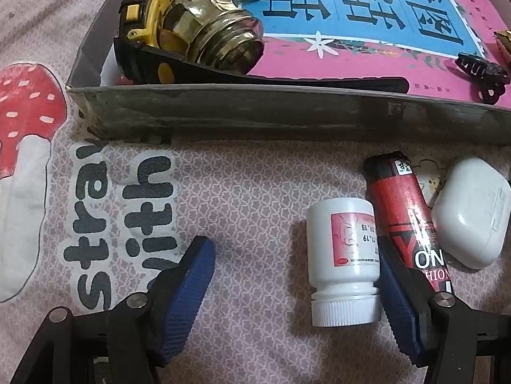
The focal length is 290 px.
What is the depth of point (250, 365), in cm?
9.6
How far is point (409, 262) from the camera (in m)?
0.11
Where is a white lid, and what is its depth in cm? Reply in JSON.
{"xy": [351, 309], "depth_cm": 9.1}
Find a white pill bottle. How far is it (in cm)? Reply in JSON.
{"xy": [343, 254], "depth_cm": 9.7}
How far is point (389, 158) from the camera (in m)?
0.14
